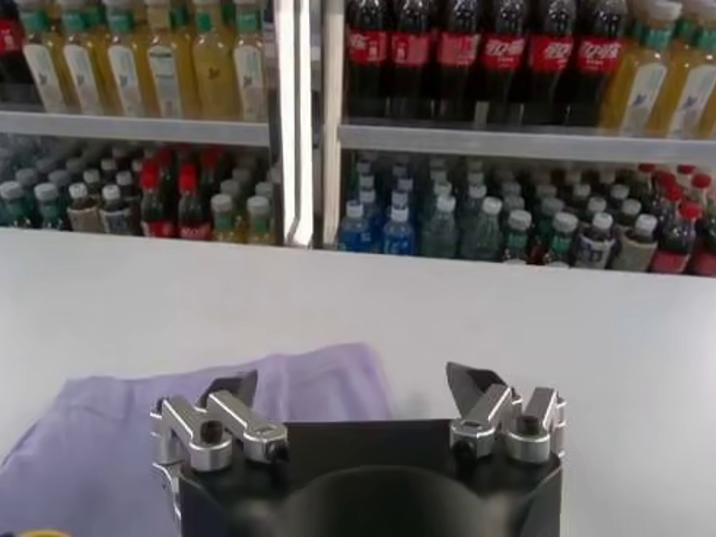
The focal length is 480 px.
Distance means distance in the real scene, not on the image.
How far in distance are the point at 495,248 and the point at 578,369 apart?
2.240ft

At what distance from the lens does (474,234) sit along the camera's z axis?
90.0 cm

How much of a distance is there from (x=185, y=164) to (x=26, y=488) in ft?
2.861

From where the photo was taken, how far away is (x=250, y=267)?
308mm

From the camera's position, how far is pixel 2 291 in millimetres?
278

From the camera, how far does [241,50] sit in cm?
76.6

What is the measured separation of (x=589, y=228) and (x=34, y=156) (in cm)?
116.5

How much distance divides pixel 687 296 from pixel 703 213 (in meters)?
0.709

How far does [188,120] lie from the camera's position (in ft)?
2.687

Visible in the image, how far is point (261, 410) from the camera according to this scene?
0.214m

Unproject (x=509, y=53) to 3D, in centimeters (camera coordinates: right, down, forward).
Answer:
(23.0, -32.7, 74.5)

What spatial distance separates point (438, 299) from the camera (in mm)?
288

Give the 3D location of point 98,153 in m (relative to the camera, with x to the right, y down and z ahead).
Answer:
(-0.596, -0.262, 1.087)

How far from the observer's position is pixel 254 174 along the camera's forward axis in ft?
3.357

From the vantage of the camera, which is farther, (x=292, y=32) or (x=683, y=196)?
(x=683, y=196)

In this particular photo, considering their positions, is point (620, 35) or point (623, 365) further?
point (620, 35)

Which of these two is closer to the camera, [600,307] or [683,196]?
[600,307]
